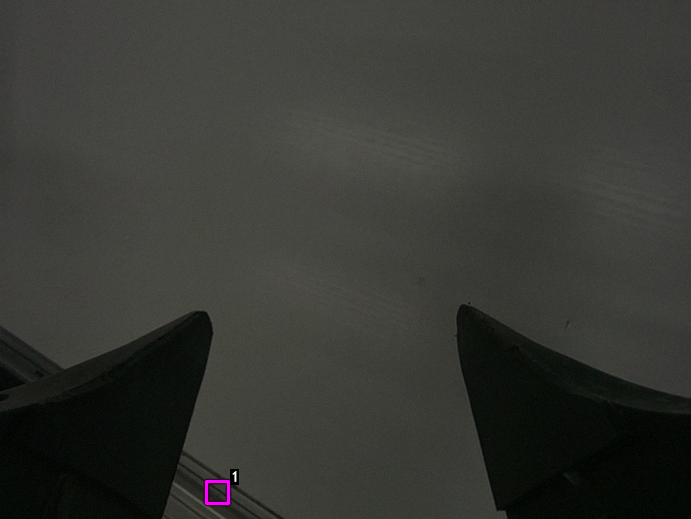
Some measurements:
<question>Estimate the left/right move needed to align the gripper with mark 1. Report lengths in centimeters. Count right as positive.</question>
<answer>-11.7</answer>
